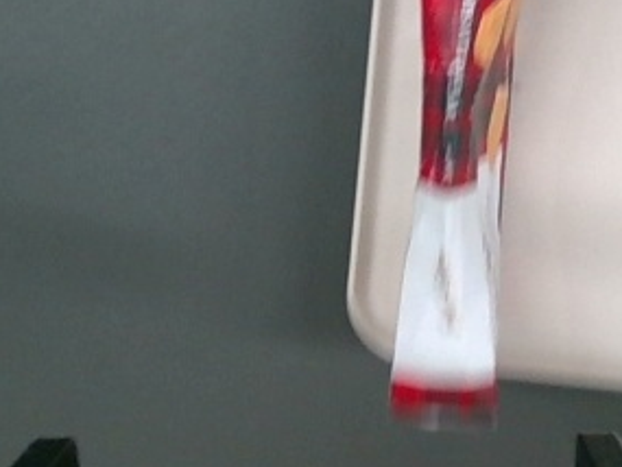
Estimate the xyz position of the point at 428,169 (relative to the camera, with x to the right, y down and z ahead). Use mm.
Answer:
(42, -23, 299)

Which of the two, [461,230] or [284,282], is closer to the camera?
[461,230]

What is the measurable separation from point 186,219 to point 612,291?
8.31 inches

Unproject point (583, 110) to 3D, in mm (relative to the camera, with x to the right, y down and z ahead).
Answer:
(127, -57, 382)

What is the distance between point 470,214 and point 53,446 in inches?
7.28

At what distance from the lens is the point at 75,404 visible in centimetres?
46.3

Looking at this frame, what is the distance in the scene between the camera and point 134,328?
1.464 ft

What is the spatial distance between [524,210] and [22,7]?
0.849ft

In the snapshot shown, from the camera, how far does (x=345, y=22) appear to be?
389mm

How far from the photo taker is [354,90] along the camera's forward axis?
39.7 cm

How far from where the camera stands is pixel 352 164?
1.334ft

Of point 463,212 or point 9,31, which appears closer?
point 463,212

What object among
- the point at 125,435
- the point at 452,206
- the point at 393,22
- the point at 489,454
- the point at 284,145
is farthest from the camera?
the point at 125,435

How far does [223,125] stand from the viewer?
0.411 metres

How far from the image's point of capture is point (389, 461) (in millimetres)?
445

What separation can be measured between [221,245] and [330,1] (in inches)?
5.17

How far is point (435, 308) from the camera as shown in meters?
0.306

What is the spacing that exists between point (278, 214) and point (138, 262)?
76 mm

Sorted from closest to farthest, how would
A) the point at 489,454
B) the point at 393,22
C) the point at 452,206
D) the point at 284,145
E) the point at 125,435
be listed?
the point at 452,206
the point at 393,22
the point at 284,145
the point at 489,454
the point at 125,435

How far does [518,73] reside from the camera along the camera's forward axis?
38.2cm

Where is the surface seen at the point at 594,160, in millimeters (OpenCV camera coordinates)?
(134, -34, 387)

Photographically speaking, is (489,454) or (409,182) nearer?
(409,182)

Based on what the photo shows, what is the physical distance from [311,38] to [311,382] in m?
0.174
